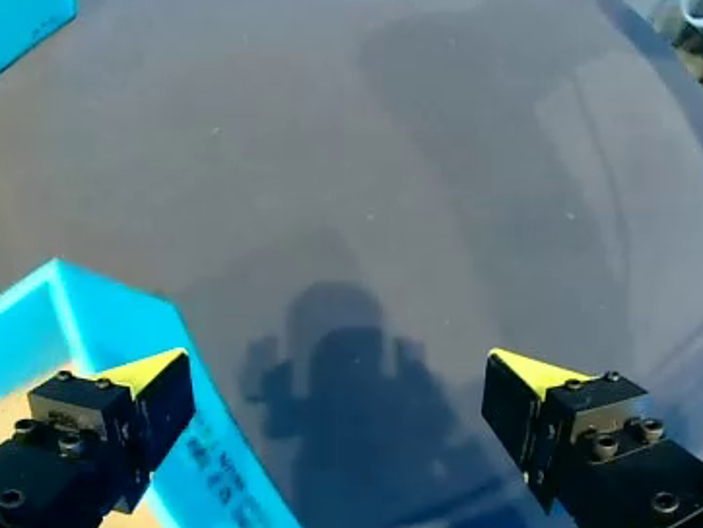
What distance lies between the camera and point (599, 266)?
30.7cm

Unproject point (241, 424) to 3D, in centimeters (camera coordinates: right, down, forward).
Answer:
(-8.0, 12.2, 28.4)

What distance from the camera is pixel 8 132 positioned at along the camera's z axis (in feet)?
1.10

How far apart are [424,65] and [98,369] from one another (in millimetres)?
352

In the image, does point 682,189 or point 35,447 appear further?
point 682,189

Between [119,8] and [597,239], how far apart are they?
0.58m

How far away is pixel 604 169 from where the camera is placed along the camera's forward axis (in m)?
0.33

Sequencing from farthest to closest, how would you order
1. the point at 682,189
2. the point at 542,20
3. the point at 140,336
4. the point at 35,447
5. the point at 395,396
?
the point at 542,20 > the point at 682,189 > the point at 395,396 > the point at 140,336 > the point at 35,447

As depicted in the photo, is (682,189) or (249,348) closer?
(249,348)

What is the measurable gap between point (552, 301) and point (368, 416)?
0.17 meters

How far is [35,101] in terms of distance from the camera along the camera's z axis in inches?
13.50

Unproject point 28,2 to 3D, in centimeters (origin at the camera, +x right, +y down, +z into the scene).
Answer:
(-39.4, -29.5, 30.1)

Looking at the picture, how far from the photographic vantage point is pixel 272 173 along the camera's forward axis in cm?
32.3

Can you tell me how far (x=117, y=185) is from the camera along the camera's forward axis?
1.054ft

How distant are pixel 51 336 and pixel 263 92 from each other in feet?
0.88

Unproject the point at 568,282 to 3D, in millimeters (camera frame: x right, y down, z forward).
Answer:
(177, 20, 305)

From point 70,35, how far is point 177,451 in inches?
19.18

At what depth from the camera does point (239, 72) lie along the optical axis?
13.54 inches

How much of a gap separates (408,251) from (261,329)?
12.5cm

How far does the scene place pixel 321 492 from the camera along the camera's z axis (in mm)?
274

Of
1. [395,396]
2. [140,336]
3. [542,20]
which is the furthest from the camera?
[542,20]

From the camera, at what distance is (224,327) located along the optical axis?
29.8 centimetres
